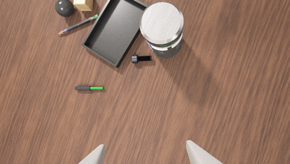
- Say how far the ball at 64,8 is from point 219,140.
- ~16.6 inches
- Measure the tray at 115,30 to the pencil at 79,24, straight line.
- ~3.4 inches
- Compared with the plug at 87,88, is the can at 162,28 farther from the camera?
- No
